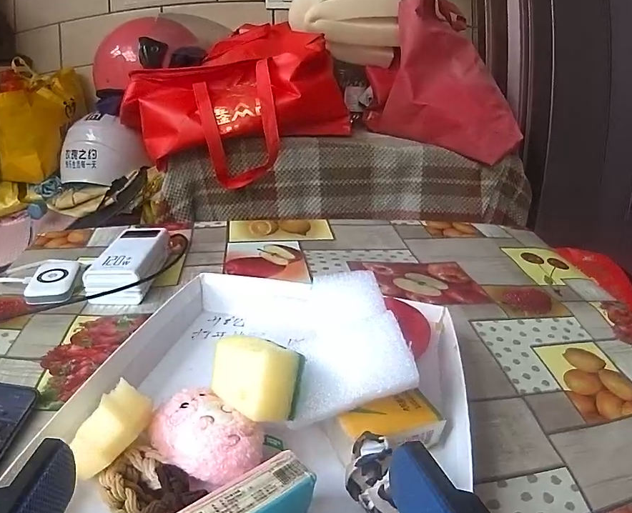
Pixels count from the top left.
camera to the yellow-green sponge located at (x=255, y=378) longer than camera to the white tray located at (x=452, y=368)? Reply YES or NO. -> NO
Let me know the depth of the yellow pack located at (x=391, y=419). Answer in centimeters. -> Somewhere near 26.8 centimeters.
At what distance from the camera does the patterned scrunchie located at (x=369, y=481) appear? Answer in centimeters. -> I'd say 21.1 centimeters.
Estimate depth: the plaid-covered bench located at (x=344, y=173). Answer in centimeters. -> The depth is 81.7 centimeters.
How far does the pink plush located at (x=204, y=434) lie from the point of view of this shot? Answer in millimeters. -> Maybe 225 millimeters.
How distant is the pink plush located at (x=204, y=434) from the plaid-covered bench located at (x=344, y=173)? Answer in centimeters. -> Around 65.4 centimeters, point to point.
